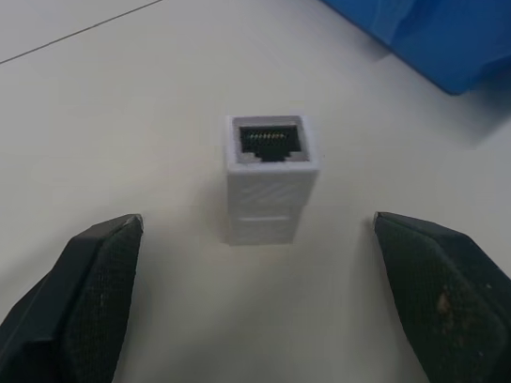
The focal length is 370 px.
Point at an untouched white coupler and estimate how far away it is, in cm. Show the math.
Pixel: (270, 177)
Edge pixels: (227, 180), (316, 178)
Size in the image = √((316 − 227)² + (180 − 178)²) = 89 px
Real size ≈ 2.0 cm
Distance from the camera = focal length × real size / size in the image = 370 × 2.0 / 89 = 8.3 cm
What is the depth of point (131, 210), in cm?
10.8
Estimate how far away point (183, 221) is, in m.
0.107
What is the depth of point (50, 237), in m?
0.103
